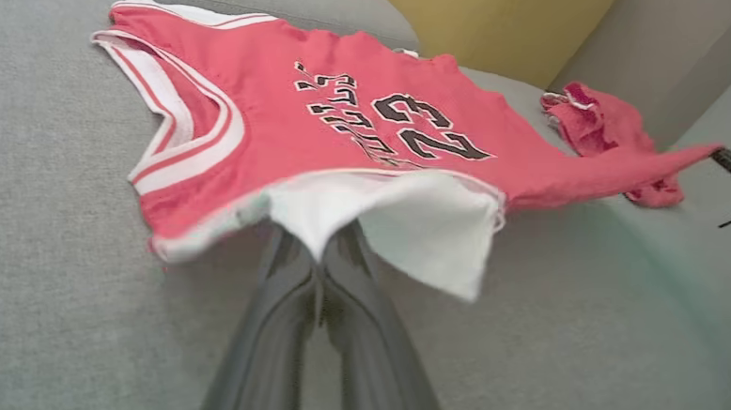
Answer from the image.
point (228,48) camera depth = 34.2 cm
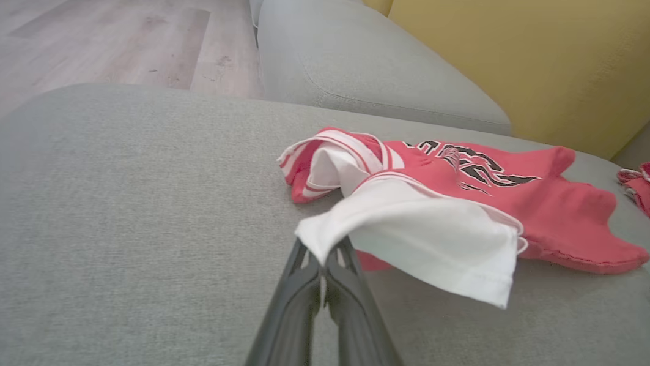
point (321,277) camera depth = 7.9 cm
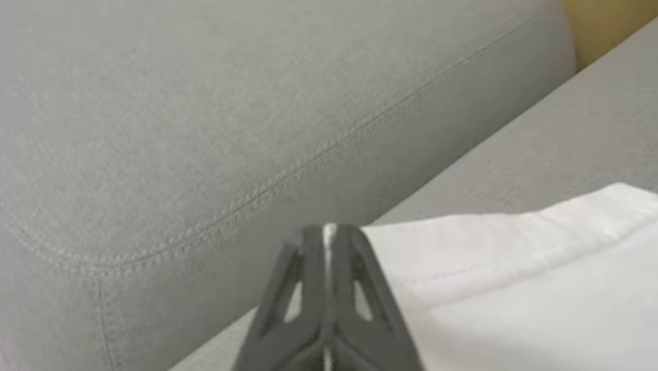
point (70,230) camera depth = 37.3 cm
